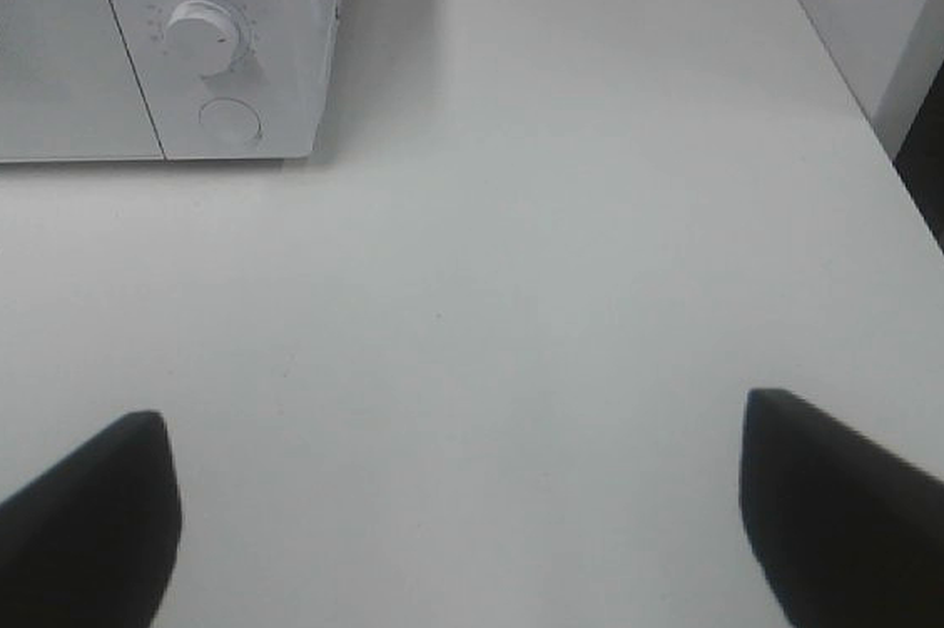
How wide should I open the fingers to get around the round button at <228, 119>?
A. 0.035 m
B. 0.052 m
A. 0.035 m
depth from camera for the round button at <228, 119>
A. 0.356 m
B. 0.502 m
B. 0.502 m
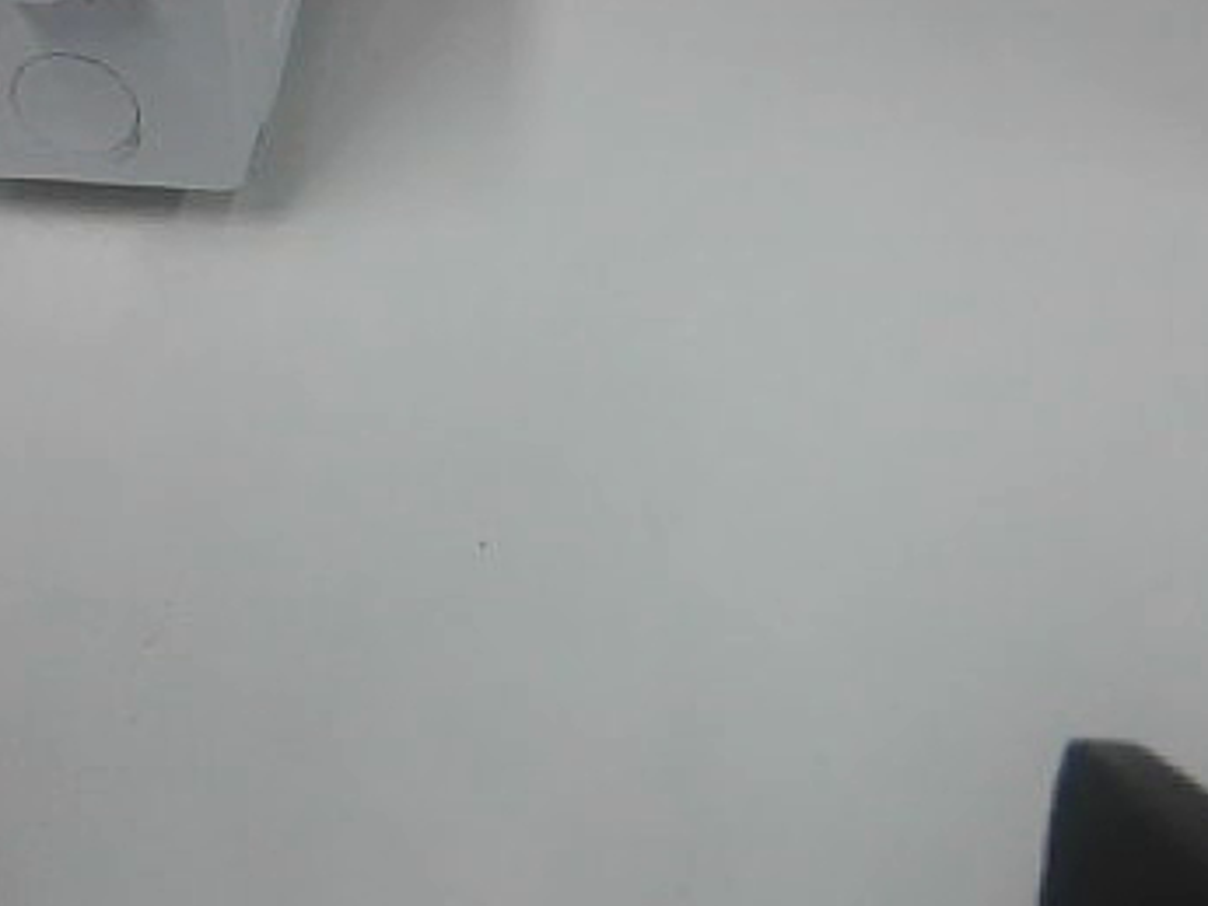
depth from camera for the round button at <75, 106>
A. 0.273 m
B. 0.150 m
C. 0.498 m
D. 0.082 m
C. 0.498 m
